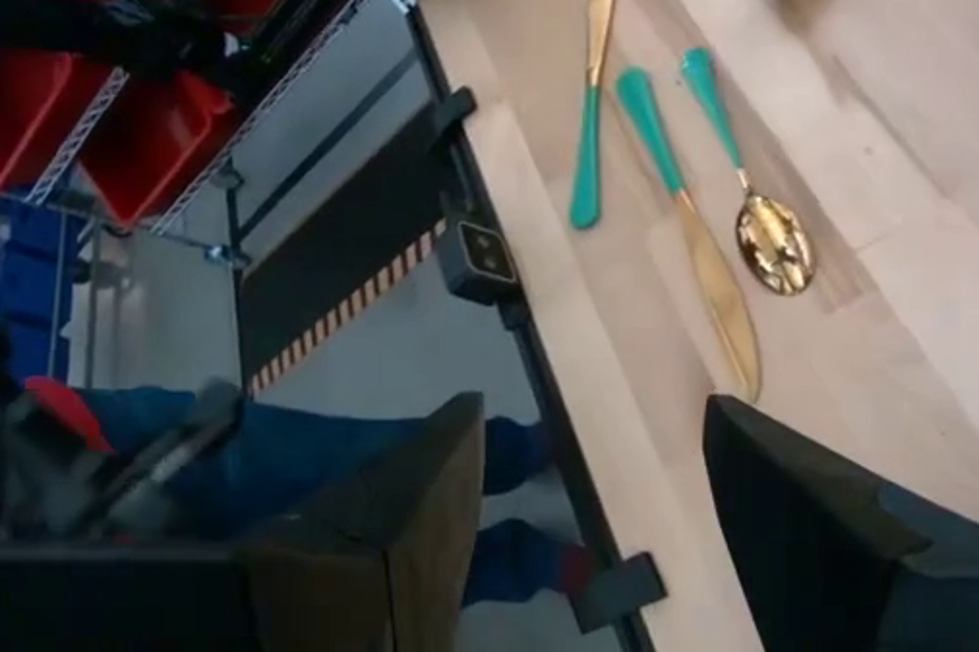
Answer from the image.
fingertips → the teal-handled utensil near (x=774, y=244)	25.7 centimetres
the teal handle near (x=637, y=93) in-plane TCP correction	5.5 centimetres to the right / 4.3 centimetres up
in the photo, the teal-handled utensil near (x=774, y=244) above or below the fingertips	above
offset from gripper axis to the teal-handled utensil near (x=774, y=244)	11.6 centimetres to the right / 3.0 centimetres down
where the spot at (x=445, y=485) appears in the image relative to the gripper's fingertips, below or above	below
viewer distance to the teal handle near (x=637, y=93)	40.8 centimetres
